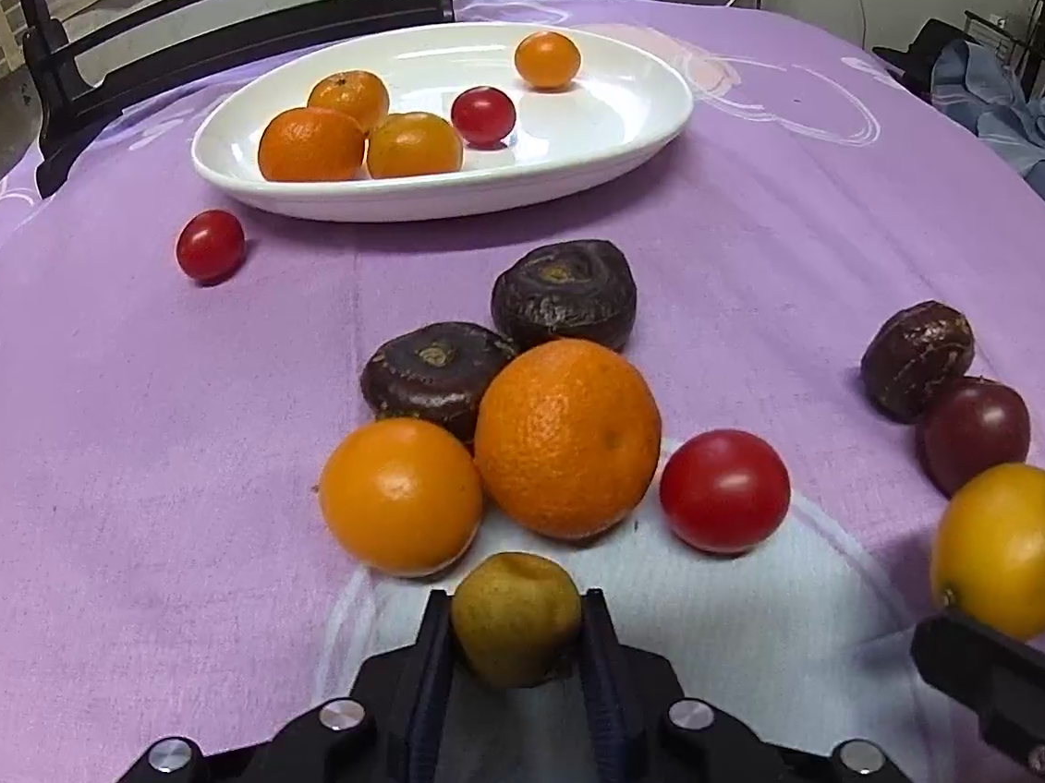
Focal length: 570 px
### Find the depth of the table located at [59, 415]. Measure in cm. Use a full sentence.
The distance between the lens and the table located at [59, 415] is 16.5 cm.

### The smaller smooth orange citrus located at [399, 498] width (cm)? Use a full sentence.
To fit around the smaller smooth orange citrus located at [399, 498], the fingers should spread 3.6 cm.

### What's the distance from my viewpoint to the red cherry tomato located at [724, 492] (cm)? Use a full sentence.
The red cherry tomato located at [724, 492] sits 12.0 cm from the camera.

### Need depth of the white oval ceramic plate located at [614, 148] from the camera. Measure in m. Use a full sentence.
The depth of the white oval ceramic plate located at [614, 148] is 0.182 m.

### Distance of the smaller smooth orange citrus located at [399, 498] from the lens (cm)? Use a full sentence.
The estimated depth of the smaller smooth orange citrus located at [399, 498] from the camera is 11.4 cm.

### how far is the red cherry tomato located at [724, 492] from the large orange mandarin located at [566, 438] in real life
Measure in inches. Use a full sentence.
distance from the large orange mandarin located at [566, 438] to the red cherry tomato located at [724, 492] is roughly 1.5 in

